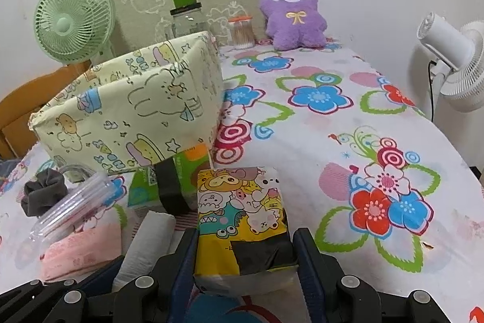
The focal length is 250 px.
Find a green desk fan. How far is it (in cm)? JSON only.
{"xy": [75, 9], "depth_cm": 33.1}
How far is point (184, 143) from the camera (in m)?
0.217
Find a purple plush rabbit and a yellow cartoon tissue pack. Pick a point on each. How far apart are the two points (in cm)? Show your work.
Purple plush rabbit: at (287, 2), depth ≈ 44.0 cm
Yellow cartoon tissue pack: at (245, 249), depth ≈ 10.9 cm
Offset in the image plane ≈ 41.1 cm
Depth offset = 44.0 - 10.9 = 33.1 cm
Total distance = √(offset in the image plane² + depth offset²) = √(41.1² + 33.1²) = 52.8 cm
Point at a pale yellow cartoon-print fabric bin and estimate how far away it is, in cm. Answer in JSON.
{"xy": [147, 105], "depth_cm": 18.9}
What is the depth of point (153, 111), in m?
0.193
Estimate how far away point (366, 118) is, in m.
0.242
